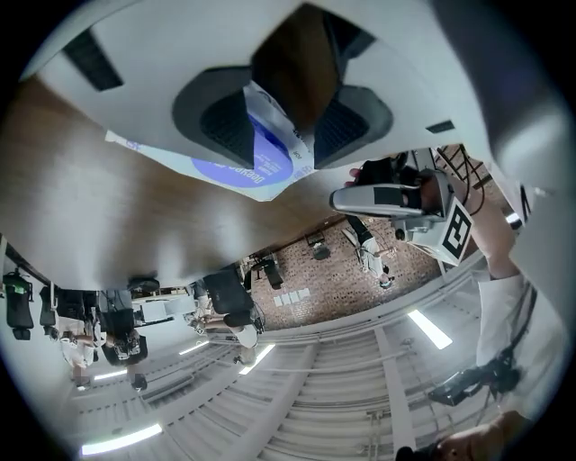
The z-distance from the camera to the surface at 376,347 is 2.07 m.
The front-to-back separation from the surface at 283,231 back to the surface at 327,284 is 2.95 m.
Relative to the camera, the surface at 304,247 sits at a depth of 3.83 m.
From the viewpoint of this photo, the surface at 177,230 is 0.24 m away.
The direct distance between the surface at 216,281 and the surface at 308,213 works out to 1.24 m.
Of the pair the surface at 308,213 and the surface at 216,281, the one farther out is the surface at 216,281.
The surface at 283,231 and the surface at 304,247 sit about 3.44 m from each other.
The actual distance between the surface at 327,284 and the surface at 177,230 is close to 3.68 m.
